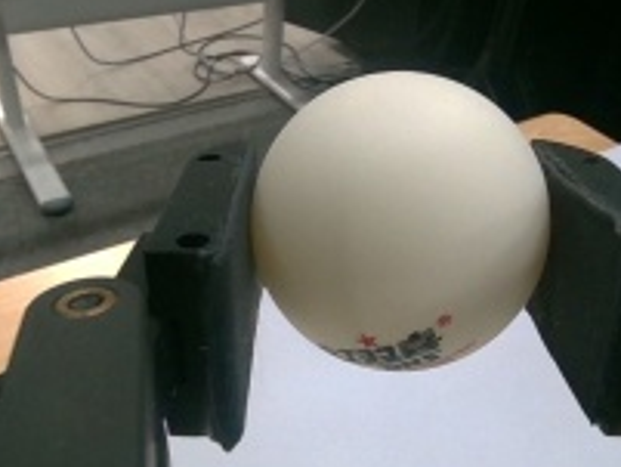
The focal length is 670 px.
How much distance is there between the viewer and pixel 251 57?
7.809 ft

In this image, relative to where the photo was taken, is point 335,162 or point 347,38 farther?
point 347,38

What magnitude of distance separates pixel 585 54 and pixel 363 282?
1643 millimetres

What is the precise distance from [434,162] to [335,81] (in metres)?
2.274

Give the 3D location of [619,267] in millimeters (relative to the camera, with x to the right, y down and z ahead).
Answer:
(38, 4, 80)

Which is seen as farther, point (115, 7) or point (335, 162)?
point (115, 7)

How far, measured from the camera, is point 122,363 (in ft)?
0.222

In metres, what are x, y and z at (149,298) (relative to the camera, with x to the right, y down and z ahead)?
(-0.019, 0.008, 0.083)

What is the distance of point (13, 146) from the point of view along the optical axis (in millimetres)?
1737

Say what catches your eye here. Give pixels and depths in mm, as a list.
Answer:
- carried ball (400,218): 92 mm

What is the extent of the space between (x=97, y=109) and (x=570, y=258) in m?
2.067

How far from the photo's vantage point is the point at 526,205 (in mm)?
98

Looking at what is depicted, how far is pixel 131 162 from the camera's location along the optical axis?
1822 millimetres

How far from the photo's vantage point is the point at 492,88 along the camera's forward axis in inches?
66.23

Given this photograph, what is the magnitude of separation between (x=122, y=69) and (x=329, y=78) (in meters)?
0.682

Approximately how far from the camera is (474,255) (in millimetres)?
94

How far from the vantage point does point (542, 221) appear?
0.100 m

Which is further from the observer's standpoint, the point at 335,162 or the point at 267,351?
the point at 267,351
